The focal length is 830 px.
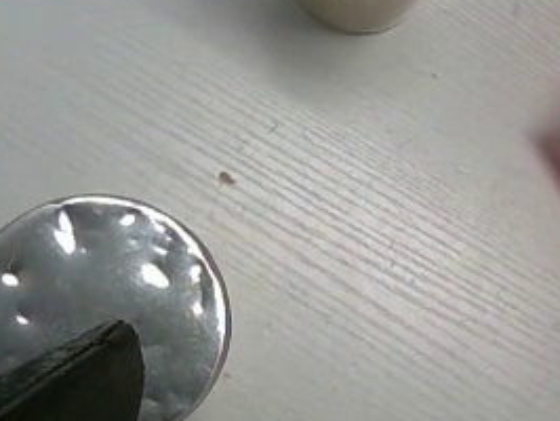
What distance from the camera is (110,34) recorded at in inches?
13.66

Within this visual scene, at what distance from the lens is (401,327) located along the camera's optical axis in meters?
0.342

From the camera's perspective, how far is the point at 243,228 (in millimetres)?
341

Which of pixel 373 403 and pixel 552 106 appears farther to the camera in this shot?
pixel 552 106

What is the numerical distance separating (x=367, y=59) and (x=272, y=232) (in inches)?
3.38

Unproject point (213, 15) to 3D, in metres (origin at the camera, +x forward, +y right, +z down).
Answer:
(0.353, -0.026, -0.080)

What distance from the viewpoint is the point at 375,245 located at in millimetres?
346

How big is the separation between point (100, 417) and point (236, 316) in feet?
0.664

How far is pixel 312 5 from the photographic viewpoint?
348mm

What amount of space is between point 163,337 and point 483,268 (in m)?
0.200

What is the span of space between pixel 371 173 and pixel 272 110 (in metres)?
0.049

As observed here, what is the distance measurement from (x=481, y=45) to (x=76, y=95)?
0.568 ft

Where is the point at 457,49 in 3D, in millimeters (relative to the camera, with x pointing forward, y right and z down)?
(364, 79, -72)

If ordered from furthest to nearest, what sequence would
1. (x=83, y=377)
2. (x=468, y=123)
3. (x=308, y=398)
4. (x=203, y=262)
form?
(x=468, y=123) > (x=308, y=398) > (x=203, y=262) > (x=83, y=377)

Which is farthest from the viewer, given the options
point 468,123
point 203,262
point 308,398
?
point 468,123

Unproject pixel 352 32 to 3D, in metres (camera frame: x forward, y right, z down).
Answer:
(0.356, 0.032, -0.076)

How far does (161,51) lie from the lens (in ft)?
1.143

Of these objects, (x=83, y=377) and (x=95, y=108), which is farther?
(x=95, y=108)

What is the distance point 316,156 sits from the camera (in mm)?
349

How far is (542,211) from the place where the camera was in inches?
14.06

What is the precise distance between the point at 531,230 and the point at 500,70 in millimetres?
73

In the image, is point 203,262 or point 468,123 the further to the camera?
point 468,123

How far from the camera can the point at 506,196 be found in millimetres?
356
